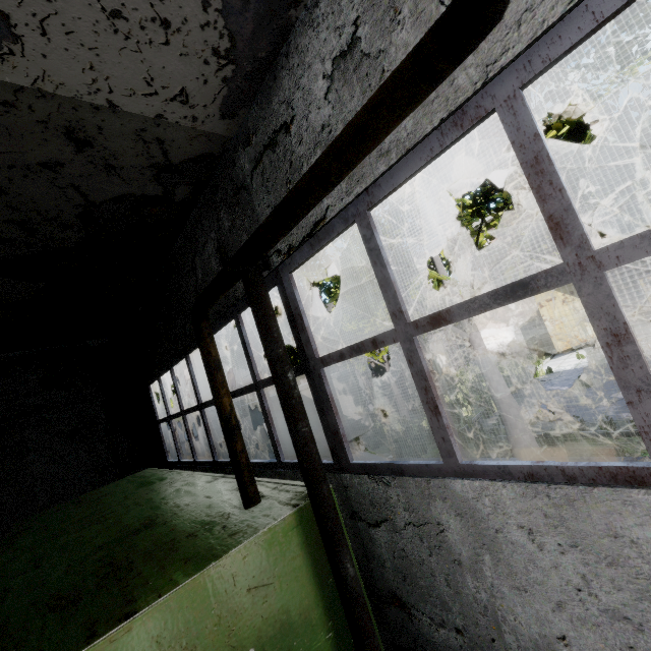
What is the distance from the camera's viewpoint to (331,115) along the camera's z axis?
2.93 metres

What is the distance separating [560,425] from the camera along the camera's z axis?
984 centimetres

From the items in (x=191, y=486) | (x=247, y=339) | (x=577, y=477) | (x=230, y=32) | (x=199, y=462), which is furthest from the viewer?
(x=199, y=462)

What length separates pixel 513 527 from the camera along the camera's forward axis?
231 centimetres

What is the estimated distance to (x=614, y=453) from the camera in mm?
7031

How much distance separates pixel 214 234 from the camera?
4969 millimetres

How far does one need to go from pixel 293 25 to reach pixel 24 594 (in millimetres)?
4957

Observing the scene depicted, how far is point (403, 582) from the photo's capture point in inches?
125

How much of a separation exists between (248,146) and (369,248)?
2.24 metres

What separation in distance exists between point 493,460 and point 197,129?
180 inches

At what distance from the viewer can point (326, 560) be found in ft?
6.70

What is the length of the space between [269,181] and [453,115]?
2.18 meters

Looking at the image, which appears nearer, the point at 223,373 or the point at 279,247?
the point at 223,373

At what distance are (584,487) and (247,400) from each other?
1575 cm

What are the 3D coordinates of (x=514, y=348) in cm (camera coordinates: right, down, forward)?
(1345, 163, 2320)

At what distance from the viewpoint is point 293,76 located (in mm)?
3201

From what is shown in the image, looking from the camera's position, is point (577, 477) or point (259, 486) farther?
point (259, 486)

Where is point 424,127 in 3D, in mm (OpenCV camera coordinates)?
(708, -1412, 2322)

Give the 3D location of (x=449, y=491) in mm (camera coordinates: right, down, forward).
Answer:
(1005, 1352, 2646)

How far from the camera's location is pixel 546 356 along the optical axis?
21609 millimetres

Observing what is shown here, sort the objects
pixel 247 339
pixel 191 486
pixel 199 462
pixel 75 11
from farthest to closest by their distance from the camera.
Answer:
pixel 199 462
pixel 247 339
pixel 191 486
pixel 75 11

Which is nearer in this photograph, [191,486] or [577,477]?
[577,477]

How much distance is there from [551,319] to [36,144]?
23.3 meters
